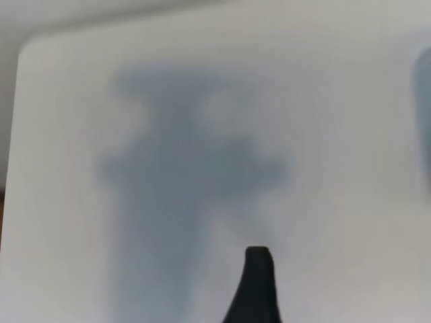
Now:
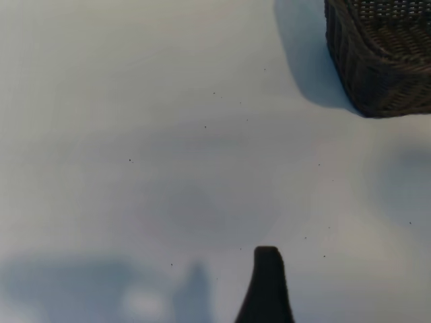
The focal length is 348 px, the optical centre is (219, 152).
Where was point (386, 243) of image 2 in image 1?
out of view
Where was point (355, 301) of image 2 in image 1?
out of view
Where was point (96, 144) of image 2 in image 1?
[203, 280]
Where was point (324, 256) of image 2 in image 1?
out of view
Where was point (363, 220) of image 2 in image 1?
out of view
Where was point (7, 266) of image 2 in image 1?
out of view
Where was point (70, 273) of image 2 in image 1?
out of view
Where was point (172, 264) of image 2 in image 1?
out of view
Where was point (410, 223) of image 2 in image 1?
out of view
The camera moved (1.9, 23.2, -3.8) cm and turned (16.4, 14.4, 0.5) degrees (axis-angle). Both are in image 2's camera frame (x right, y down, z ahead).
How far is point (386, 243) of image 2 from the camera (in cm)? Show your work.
Same point in image 1: out of view, so can't triangulate
Depth by eye ≈ 29.5 cm
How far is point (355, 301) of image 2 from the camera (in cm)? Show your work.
Same point in image 1: out of view, so can't triangulate
Depth by eye ≈ 27.1 cm
